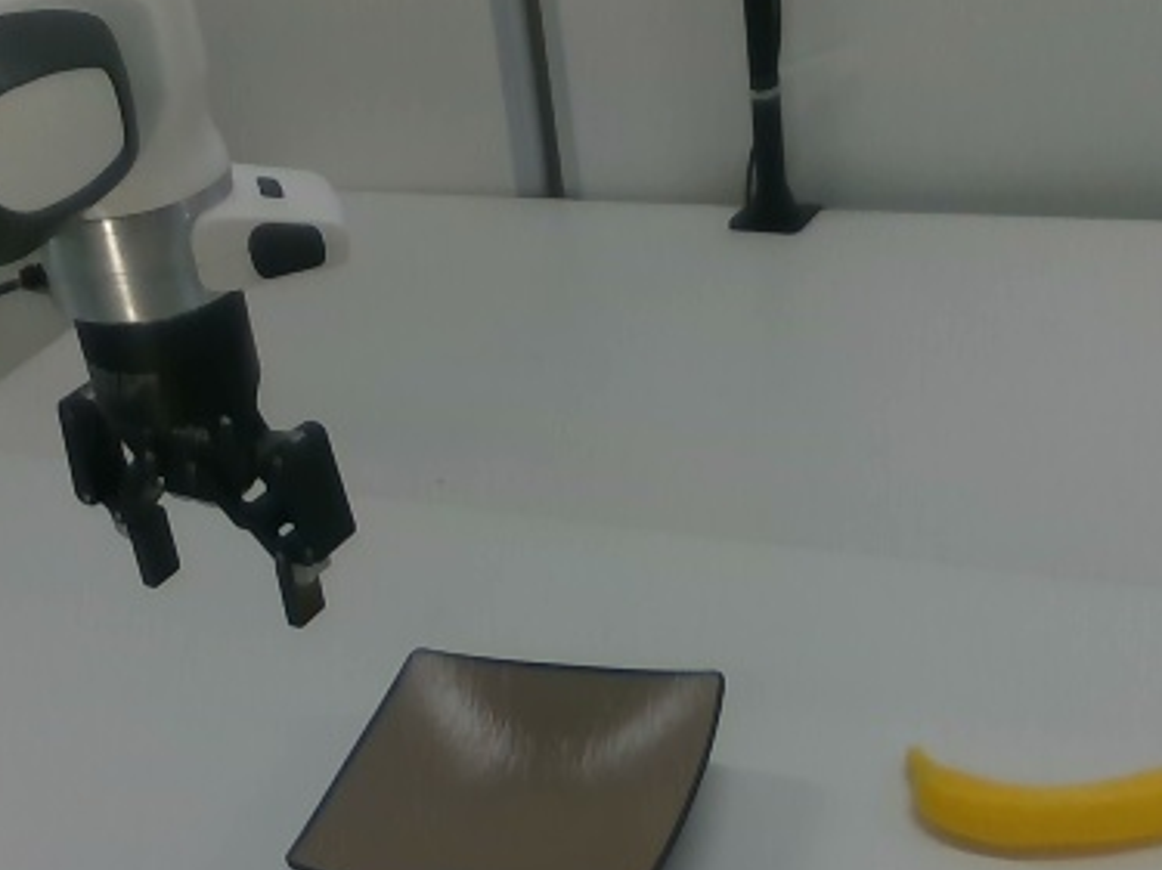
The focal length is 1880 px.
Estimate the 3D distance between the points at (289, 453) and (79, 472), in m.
0.142
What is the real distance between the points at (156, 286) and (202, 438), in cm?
8.9
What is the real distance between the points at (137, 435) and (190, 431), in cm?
3.5
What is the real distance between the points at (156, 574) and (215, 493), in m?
0.096
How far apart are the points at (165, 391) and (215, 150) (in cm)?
10.5
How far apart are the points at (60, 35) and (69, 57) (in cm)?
1.1
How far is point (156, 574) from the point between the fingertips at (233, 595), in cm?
4.5
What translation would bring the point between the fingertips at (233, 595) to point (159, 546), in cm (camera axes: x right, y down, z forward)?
-3.9, -2.5, 1.2
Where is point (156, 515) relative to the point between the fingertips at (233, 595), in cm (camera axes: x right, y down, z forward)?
-3.9, -4.0, 0.5
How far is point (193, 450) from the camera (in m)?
0.852
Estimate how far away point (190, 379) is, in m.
0.814
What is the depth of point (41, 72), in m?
0.678
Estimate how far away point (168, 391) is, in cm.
81.4
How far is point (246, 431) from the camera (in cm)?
84.5
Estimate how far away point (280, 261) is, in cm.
79.9
